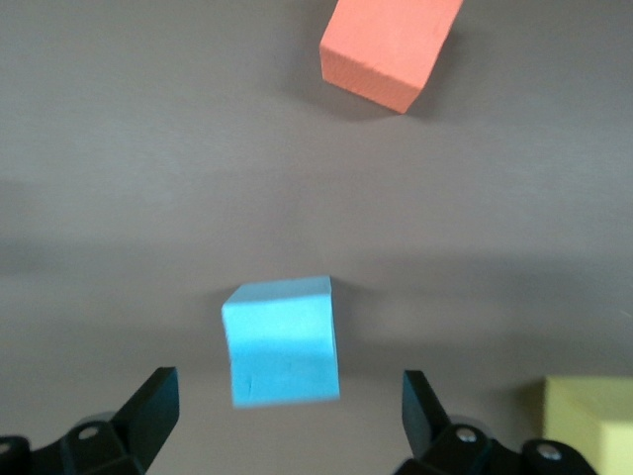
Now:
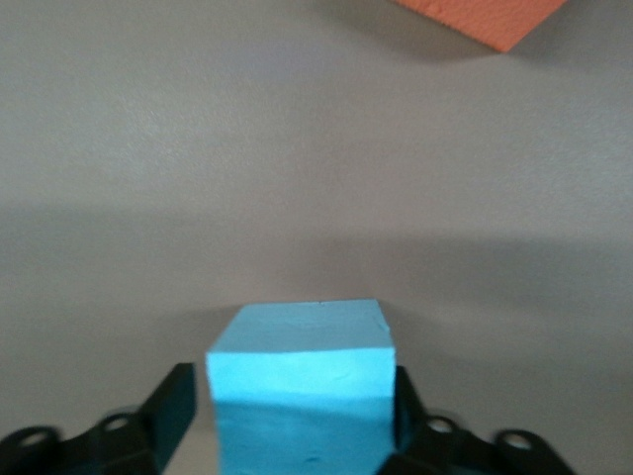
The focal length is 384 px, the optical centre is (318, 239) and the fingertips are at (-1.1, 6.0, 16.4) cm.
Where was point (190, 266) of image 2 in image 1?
[204, 260]
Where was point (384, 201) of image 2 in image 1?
[331, 211]
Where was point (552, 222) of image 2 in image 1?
[445, 225]
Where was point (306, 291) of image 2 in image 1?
[282, 273]
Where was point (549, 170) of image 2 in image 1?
[440, 190]
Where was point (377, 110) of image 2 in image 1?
[323, 152]
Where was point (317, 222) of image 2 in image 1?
[288, 226]
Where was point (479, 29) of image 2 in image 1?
[384, 100]
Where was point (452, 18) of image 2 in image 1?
[367, 94]
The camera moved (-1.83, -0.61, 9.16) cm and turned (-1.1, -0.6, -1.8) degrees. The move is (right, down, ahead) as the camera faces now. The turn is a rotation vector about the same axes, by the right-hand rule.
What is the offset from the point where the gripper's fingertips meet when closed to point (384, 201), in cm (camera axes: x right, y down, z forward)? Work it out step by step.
Same point in image 1: (331, 211)
Lens distortion: small
Corrected for the turn = (331, 211) rotated by (1.1, 0.6, 1.8) degrees = (336, 204)
Shift in x = 336 - 384 = -48 px
Pixels from centre = 336 - 318 = 18 px
Depth = (focal length * move right - pixels from centre * move ahead) / shift = (384 * (-1.83) - 18 * 9.16) / (-48) = (-702.72 - 164.88) / (-48) = -867.6 / (-48) = 18.1 cm
Right of the camera = (x - centre x) * depth / focal length = (384 - 318) * 18.1 / 384 = 3.1 cm
Down from the camera = (y - centre y) * depth / focal length = (201 - 239) * 18.1 / 384 = -1.8 cm
From the fingertips = (right, down, depth) - fingertips = (3.1, -1.8, 18.1) - (-1.1, 6.0, 16.4) = (4.2, -7.8, 1.7) cm
Would closing now pinch that exact spot? no
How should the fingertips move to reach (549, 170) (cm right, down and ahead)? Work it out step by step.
Same point in image 1: (440, 190)
Lens distortion: small
Corrected for the turn = (440, 190) rotated by (1.1, 0.6, 1.8) degrees = (446, 186)
Shift in x = 446 - 549 = -103 px
Pixels from centre = 446 - 318 = 128 px
Depth = (focal length * move right - pixels from centre * move ahead) / shift = (384 * (-1.83) - 128 * 9.16) / (-103) = (-702.72 - 1172.48) / (-103) = -1875.2 / (-103) = 18.2 cm
Right of the camera = (x - centre x) * depth / focal length = (549 - 318) * 18.2 / 384 = 10.9 cm
Down from the camera = (y - centre y) * depth / focal length = (170 - 239) * 18.2 / 384 = -3.3 cm
From the fingertips = (right, down, depth) - fingertips = (10.9, -3.3, 18.2) - (-1.1, 6.0, 16.4) = (12.0, -9.3, 1.8) cm
Would closing now pinch that exact spot? no
